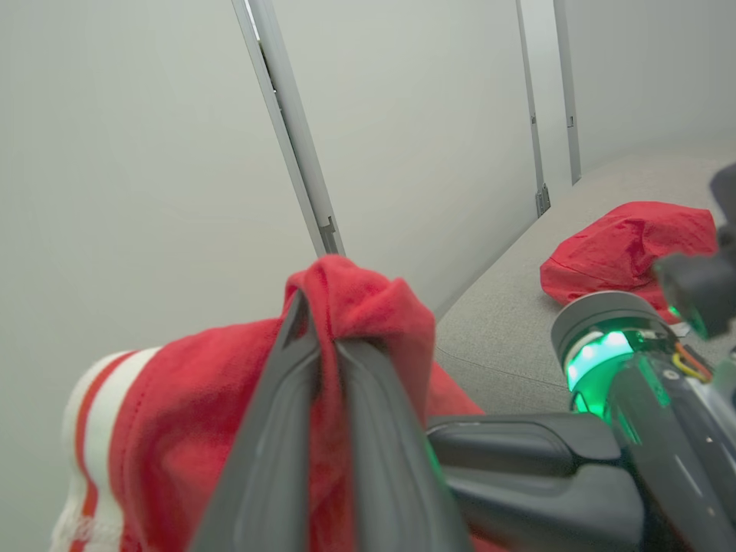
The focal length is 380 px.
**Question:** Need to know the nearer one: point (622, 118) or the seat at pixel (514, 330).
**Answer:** The seat at pixel (514, 330)

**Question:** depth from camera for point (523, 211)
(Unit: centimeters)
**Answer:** 148.6 cm

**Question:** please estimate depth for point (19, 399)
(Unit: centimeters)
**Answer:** 40.6 cm

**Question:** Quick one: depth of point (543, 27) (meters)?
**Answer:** 1.321 m

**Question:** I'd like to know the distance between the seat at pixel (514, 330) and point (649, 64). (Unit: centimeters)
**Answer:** 117.1 cm

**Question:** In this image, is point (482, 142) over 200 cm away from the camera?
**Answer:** No

